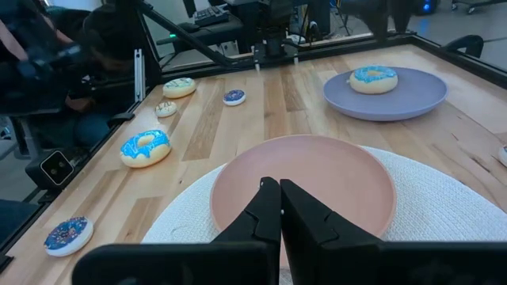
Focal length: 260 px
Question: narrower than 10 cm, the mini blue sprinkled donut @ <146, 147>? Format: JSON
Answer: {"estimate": true}

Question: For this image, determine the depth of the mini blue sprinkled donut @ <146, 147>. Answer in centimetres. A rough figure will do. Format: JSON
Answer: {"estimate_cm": 41}

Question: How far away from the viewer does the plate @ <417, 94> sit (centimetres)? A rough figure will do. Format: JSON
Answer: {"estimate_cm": 44}

